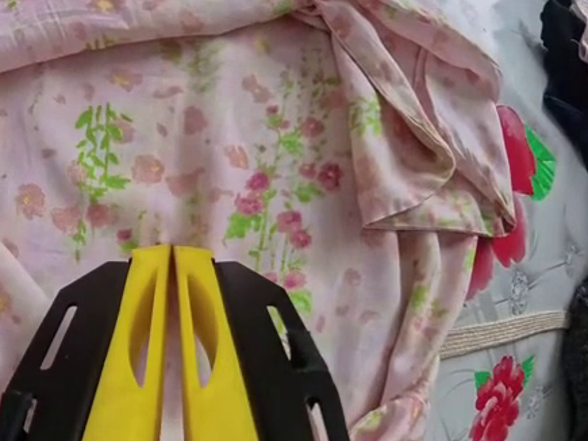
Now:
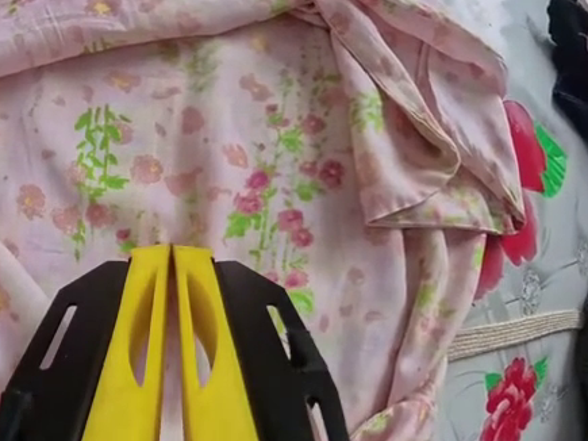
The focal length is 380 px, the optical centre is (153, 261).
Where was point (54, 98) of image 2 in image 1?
[55, 95]
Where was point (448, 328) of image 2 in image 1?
[440, 327]
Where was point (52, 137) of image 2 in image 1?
[52, 135]
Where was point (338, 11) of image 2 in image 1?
[340, 15]
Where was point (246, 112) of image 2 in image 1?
[248, 114]
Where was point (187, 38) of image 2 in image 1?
[189, 37]
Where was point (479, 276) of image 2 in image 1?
[470, 277]
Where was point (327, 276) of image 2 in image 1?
[324, 277]
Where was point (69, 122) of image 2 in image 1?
[70, 120]
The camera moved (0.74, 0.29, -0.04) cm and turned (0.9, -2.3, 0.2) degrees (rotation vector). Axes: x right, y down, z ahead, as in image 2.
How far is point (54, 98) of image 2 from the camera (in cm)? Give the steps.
Same point in image 1: (55, 95)
Lens distortion: too large to triangulate
Estimated depth ≈ 17.0 cm
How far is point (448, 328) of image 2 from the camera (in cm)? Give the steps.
Same point in image 1: (440, 327)
Lens distortion: too large to triangulate
Estimated depth ≈ 17.2 cm
